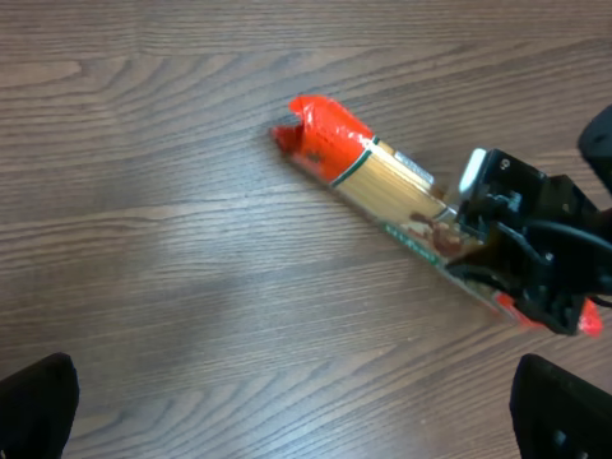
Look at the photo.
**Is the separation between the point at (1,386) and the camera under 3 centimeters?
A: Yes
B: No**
B: No

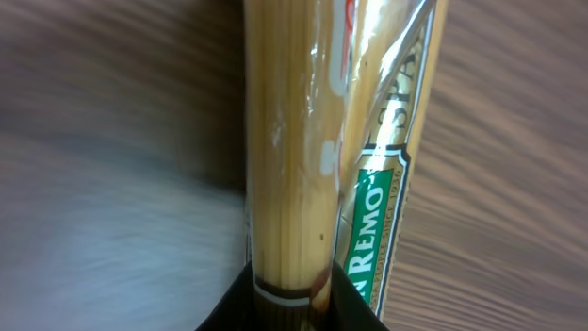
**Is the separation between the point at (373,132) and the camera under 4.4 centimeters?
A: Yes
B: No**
B: No

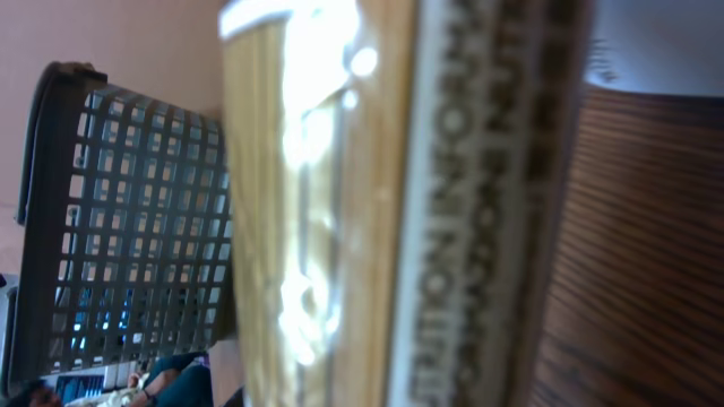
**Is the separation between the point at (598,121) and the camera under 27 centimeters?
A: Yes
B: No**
A: Yes

